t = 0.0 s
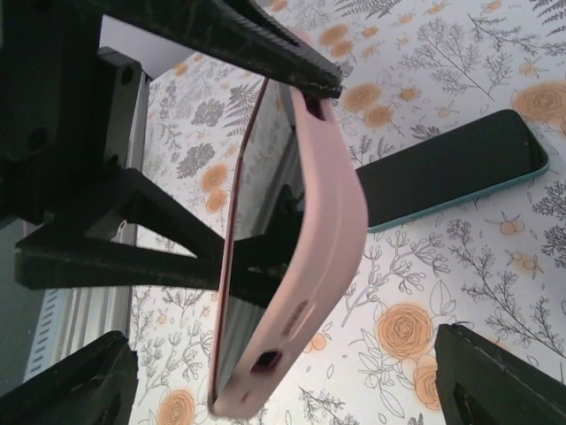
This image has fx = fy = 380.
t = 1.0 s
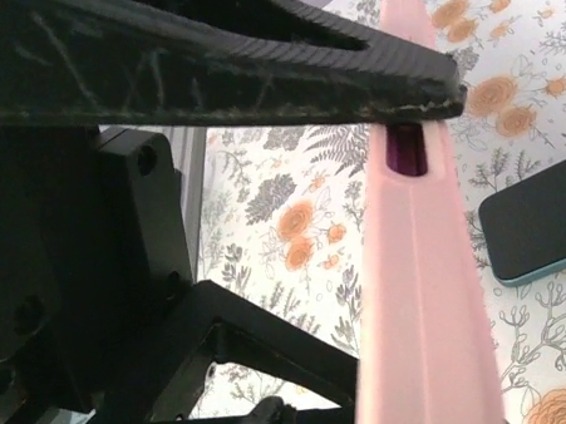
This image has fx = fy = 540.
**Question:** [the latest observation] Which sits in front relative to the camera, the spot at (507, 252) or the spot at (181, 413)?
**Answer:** The spot at (181, 413).

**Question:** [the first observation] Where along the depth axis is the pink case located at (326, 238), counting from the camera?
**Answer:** 62 millimetres.

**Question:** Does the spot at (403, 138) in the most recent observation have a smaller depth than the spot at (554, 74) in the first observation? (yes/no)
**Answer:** Yes.

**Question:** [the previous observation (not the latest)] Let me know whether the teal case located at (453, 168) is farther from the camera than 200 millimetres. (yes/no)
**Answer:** Yes.

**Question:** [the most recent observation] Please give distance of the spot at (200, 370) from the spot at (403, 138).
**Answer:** 100 millimetres.

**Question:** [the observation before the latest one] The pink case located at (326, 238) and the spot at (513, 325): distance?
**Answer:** 234 millimetres.

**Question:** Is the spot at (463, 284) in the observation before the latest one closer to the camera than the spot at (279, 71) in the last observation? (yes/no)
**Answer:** No.

